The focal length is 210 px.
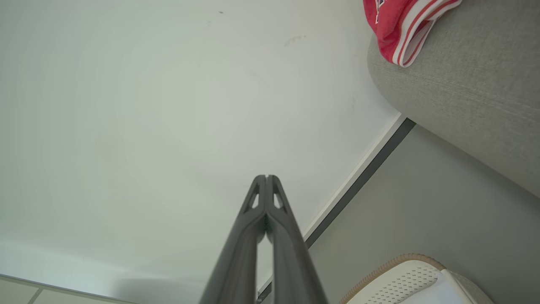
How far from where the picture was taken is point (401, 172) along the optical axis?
58.8 centimetres

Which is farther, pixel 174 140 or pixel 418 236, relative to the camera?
pixel 174 140

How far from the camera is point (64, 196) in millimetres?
649

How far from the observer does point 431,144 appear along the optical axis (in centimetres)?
53.1

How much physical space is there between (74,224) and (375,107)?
1070 mm

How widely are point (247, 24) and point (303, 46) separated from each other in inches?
5.31

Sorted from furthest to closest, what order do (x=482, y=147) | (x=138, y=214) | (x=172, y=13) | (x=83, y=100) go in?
1. (x=138, y=214)
2. (x=83, y=100)
3. (x=172, y=13)
4. (x=482, y=147)

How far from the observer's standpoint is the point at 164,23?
0.431 m

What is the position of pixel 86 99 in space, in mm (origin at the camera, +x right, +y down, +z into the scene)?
(-457, -173, 500)

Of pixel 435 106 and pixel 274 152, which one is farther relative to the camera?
pixel 274 152

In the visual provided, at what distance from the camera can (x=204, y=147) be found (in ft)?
1.925

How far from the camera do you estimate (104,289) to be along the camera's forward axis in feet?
3.047

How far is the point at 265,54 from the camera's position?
1.553 ft

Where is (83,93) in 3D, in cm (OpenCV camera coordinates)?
(-45.8, -18.5, 49.3)

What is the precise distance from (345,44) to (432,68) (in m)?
0.304

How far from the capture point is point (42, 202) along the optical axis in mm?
657

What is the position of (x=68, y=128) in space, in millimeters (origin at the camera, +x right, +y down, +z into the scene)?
(-541, -107, 536)

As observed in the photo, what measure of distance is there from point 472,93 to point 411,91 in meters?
0.095

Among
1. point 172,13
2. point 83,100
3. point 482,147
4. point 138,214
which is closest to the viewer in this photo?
point 482,147

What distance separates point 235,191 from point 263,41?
1.427 ft

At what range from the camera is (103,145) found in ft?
1.859

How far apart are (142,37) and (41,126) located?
15.31 inches
